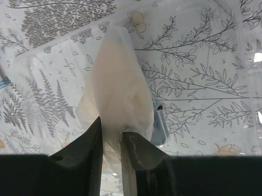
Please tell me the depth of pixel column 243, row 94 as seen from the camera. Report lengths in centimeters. It's roughly 15.3 centimeters from the lens.
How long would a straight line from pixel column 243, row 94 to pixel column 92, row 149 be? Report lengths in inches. It comes to 4.7 inches.
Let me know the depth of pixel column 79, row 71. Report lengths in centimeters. I'd estimate 20.6 centimeters.
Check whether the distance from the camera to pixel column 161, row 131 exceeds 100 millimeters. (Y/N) Y.
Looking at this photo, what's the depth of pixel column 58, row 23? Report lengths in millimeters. The depth is 194 millimeters.
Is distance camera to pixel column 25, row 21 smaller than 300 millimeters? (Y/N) Y.
